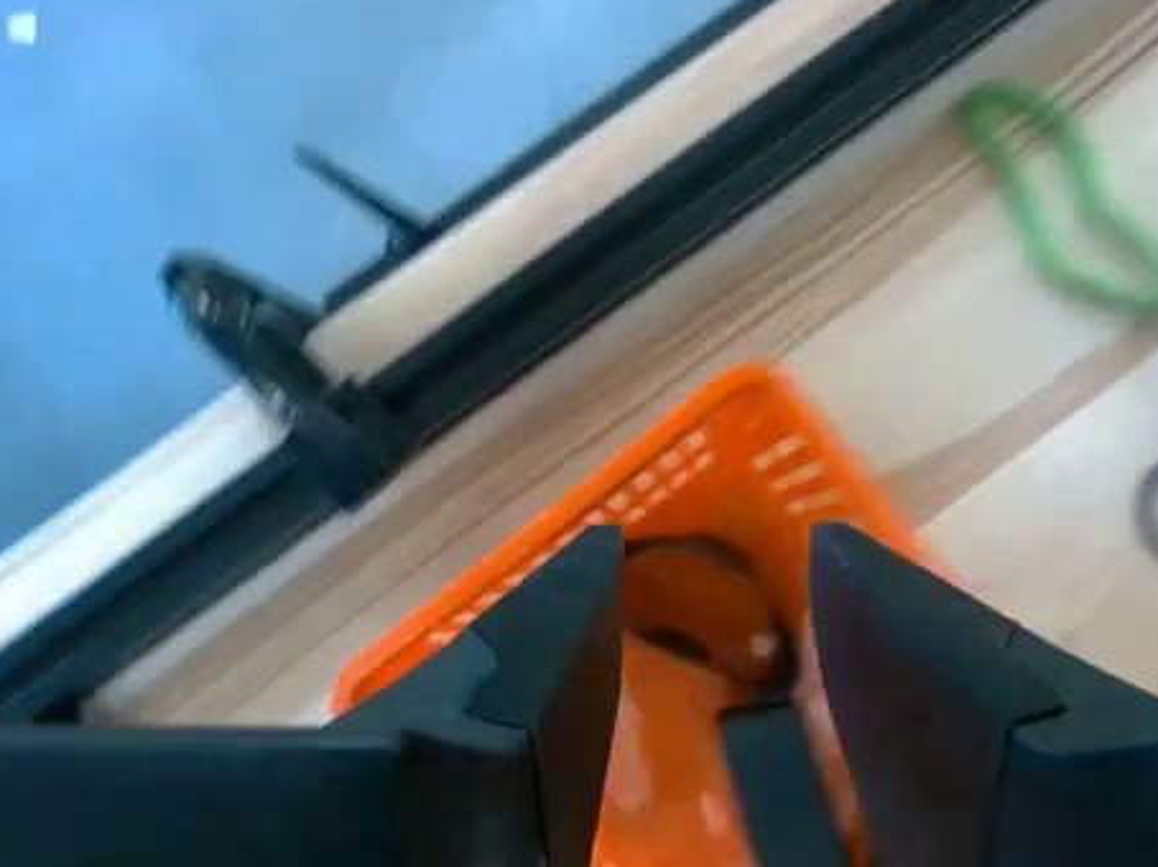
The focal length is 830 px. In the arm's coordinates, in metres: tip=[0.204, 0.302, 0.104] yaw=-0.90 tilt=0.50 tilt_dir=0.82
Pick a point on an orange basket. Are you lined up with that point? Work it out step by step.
Orange basket: at (738, 473)
Spot straight below the gripper: (726, 551)
Offset right in the picture ≈ 0.003 m
Offset up in the picture ≈ 0.020 m
Picture right, in the arm's axes = (cos(yaw), sin(yaw)) = (cos(-0.90), sin(-0.90)) = (0.622, -0.783)
Picture up, in the arm's axes = (-sin(yaw), cos(yaw)) = (0.783, 0.622)
Move = offset right × picture right + offset up × picture up = 0.003 × (0.622, -0.783) + 0.020 × (0.783, 0.622) = (0.018, 0.010) m
New position = tip + move = (0.204, 0.302) + (0.018, 0.010) = (0.222, 0.312) m
Distance to move = √(0.018² + 0.010²) = 0.021 m
Lined up (within 0.02 m)? 0.021 ≥ 0.02, so no
